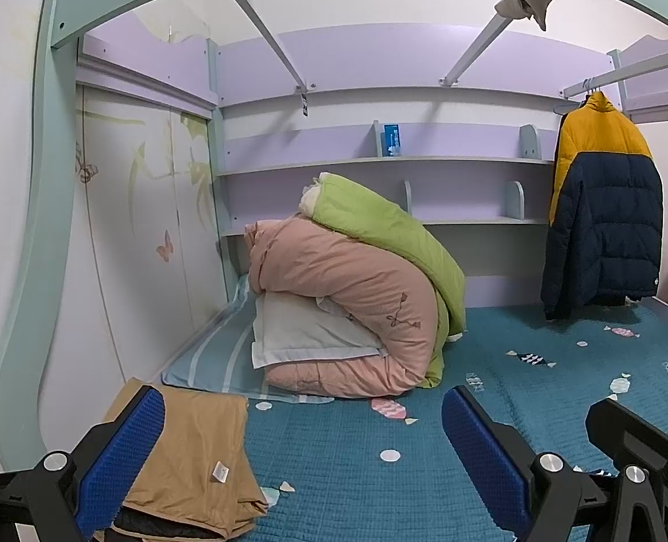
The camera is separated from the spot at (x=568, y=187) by 933 millimeters.
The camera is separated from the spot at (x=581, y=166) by 911 millimeters.
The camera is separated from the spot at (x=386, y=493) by 558 millimeters.
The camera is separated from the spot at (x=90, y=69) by 558 millimeters.
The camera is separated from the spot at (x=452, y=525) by 461 millimeters.
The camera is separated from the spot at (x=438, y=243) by 1080 millimeters.
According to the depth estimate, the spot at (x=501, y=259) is 1359 millimeters from the camera.
